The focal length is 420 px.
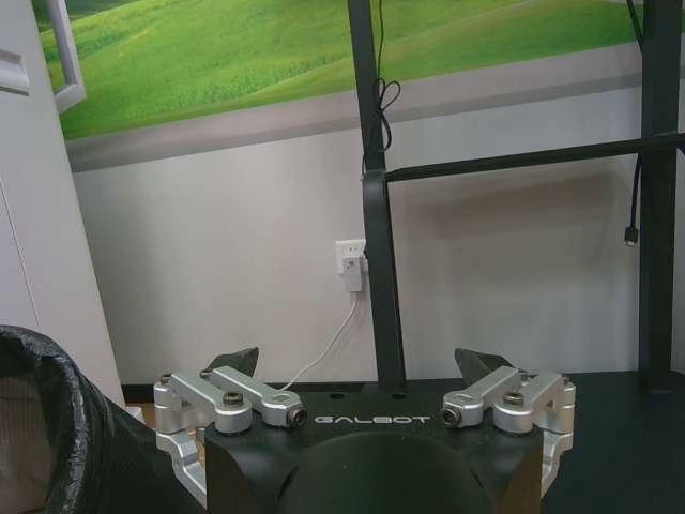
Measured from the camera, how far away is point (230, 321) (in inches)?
45.14

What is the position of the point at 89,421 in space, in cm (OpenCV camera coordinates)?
(-14.7, 9.6, 24.7)

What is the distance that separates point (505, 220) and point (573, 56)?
14.11 inches

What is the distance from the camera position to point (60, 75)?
3.570ft

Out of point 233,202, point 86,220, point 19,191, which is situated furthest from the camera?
point 86,220

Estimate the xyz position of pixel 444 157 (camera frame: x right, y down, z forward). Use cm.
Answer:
(24.3, -23.2, 94.5)

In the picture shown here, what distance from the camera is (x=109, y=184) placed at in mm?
1128

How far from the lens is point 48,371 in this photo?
0.890ft

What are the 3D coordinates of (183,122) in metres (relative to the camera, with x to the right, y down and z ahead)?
(-0.387, -0.347, 1.050)

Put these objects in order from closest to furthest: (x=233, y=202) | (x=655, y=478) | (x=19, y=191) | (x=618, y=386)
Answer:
(x=655, y=478) → (x=19, y=191) → (x=618, y=386) → (x=233, y=202)

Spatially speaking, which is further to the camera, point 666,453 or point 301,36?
point 301,36

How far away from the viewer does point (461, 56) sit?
896 millimetres

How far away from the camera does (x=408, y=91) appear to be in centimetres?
93.4

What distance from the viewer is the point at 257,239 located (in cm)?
107.8

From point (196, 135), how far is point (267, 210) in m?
0.259

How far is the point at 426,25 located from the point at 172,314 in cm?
97.2

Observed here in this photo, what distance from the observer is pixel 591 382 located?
0.912m

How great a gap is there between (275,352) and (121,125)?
0.722m

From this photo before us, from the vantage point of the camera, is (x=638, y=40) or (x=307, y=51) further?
(x=307, y=51)

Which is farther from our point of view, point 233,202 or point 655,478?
point 233,202

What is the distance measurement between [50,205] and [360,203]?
0.640 m

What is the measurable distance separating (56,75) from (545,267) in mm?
1317

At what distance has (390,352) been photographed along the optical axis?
0.737 meters
